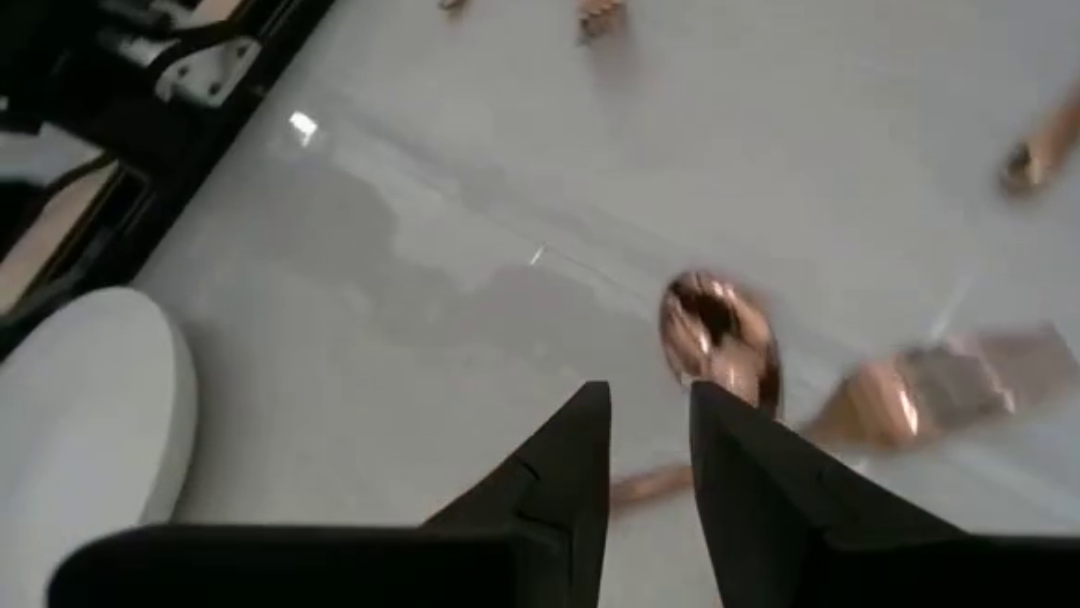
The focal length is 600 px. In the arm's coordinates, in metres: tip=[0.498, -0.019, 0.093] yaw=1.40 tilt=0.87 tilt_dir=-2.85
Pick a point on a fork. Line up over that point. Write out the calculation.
Fork: at (964, 379)
Where the gripper would land: (768, 457)
Error right in the picture ≈ 0.056 m
Error up in the picture ≈ 0.016 m
Picture right, in the arm's axes = (cos(yaw), sin(yaw)) = (cos(1.40), sin(1.40)) = (0.170, 0.985)
Picture up, in the arm's axes = (-sin(yaw), cos(yaw)) = (-0.985, 0.170)
Move = error right × picture right + error up × picture up = 0.056 × (0.170, 0.985) + 0.016 × (-0.985, 0.170) = (-0.006, 0.058) m
Target = tip + move = (0.498, -0.019) + (-0.006, 0.058) = (0.492, 0.039) m
Distance to move = √((-0.006)² + 0.058²) = 0.058 m
Lined up to begin with (within 0.02 m)? 0.058 ≥ 0.02, so no
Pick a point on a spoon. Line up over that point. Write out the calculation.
Spoon: at (719, 338)
Where the gripper would land: (768, 457)
Error right in the picture ≈ -0.008 m
Error up in the picture ≈ 0.036 m
Picture right, in the arm's axes = (cos(yaw), sin(yaw)) = (cos(1.40), sin(1.40)) = (0.170, 0.985)
Picture up, in the arm's axes = (-sin(yaw), cos(yaw)) = (-0.985, 0.170)
Move = error right × picture right + error up × picture up = -0.008 × (0.170, 0.985) + 0.036 × (-0.985, 0.170) = (-0.037, -0.002) m
Target = tip + move = (0.498, -0.019) + (-0.037, -0.002) = (0.461, -0.021) m
Distance to move = √((-0.037)² + (-0.002)²) = 0.037 m
Lined up to begin with (within 0.02 m)? 0.037 ≥ 0.02, so no
